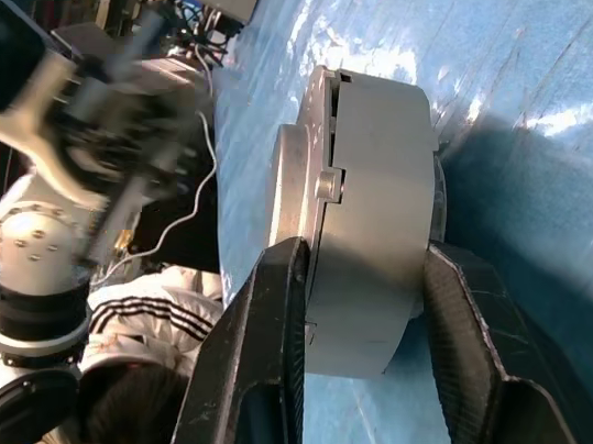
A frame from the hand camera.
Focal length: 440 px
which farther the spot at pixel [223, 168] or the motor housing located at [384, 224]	The spot at pixel [223, 168]
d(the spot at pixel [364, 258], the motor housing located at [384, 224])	0.8 centimetres
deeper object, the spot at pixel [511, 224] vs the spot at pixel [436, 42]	The spot at pixel [436, 42]
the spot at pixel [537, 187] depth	10.1 centimetres
